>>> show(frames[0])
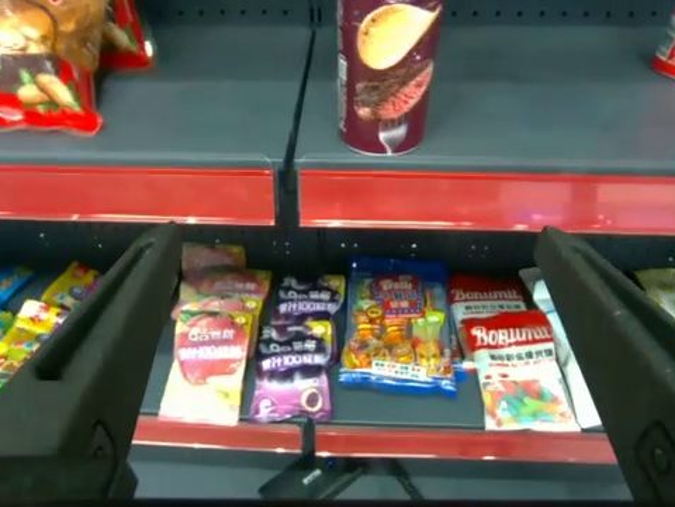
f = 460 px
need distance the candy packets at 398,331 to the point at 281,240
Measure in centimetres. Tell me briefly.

Just about 25.3 centimeters.

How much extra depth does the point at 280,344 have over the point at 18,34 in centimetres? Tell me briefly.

33.2 centimeters more distance.

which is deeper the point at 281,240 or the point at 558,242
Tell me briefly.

It would be the point at 281,240.

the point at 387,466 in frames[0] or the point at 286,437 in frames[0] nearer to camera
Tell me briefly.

It's the point at 286,437 in frames[0].

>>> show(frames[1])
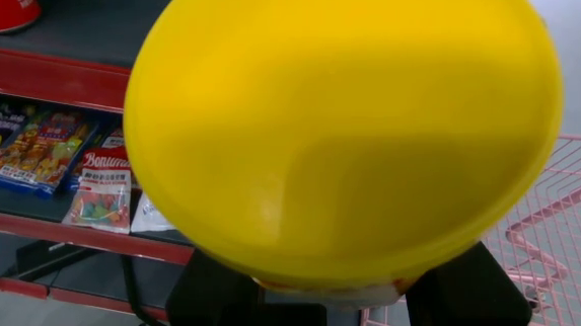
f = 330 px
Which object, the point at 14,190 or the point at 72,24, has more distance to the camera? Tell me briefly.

The point at 14,190, I'd say.

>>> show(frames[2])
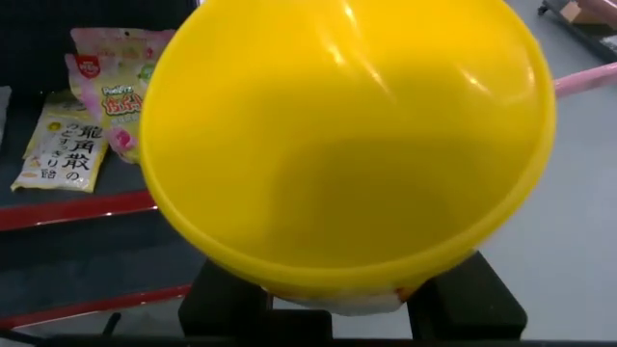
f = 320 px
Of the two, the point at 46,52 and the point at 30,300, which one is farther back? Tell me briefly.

The point at 30,300 is the more distant one.

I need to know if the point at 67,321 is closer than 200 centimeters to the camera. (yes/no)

yes

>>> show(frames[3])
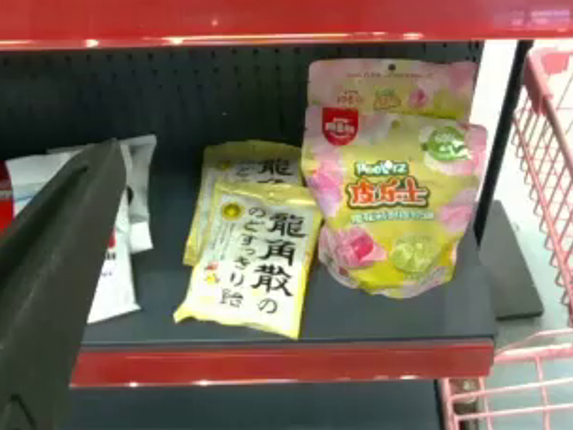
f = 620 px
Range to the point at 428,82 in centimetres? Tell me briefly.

Maybe 63.2 centimeters.

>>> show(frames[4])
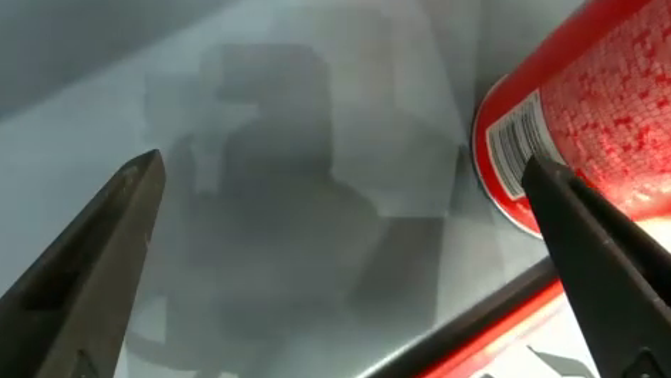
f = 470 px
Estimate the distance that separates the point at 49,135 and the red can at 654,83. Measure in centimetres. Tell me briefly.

That's roughly 18.1 centimeters.

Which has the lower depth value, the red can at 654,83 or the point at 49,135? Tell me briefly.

The red can at 654,83 sits closer.

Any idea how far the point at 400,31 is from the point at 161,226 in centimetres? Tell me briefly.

I get 11.5 centimeters.

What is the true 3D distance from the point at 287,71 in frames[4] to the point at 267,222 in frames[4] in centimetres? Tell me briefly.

Best guess: 5.7 centimeters.

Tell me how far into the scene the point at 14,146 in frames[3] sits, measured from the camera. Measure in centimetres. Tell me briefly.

About 83.6 centimeters.

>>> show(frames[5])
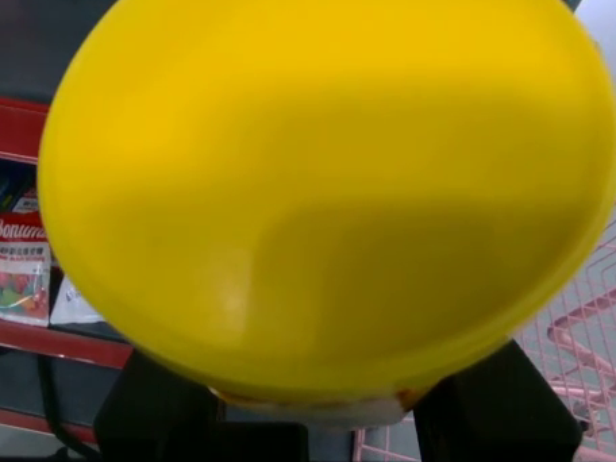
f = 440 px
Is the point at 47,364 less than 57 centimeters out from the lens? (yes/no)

no

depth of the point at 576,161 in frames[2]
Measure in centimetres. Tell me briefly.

It's roughly 168.9 centimeters from the lens.

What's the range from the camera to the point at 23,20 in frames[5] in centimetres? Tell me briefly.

It's 32.2 centimeters away.

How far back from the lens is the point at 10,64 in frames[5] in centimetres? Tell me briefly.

It's roughly 28.5 centimeters from the lens.

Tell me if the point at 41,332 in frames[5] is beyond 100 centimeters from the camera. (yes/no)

no

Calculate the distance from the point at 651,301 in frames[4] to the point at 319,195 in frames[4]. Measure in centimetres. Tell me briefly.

They're about 10.4 centimeters apart.

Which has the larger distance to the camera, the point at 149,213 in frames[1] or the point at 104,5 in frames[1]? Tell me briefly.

It would be the point at 149,213 in frames[1].

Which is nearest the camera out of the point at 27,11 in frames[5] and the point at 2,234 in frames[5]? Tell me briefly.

Pretty sure it's the point at 27,11 in frames[5].

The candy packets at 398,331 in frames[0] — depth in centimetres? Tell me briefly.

About 68.5 centimeters from the camera.

